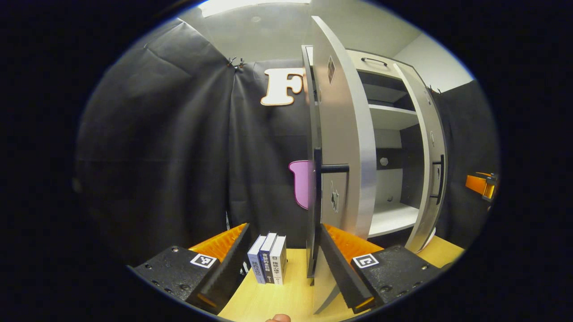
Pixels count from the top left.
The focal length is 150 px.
Determine whether the spot at [302, 88] is located at a distance greater than 30 centimetres from the camera. Write 1 for yes and 0 for no. -> 1
Determine whether the white cabinet seen at [394, 116] is located at a distance greater than 70 centimetres from the camera. Write 1 for yes and 0 for no. -> 0
Determine whether the spot at [221, 263] is located at a distance greater than 4 centimetres from the camera. Write 1 for yes and 0 for no. -> 1
Determine whether the spot at [259, 225] is located at a distance greater than 30 centimetres from the camera. Write 1 for yes and 0 for no. -> 1
Determine whether the spot at [237, 64] is located at a distance greater than 37 centimetres from the camera. Write 1 for yes and 0 for no. -> 1
Determine whether the spot at [288, 61] is located at a distance greater than 27 centimetres from the camera. Write 1 for yes and 0 for no. -> 1
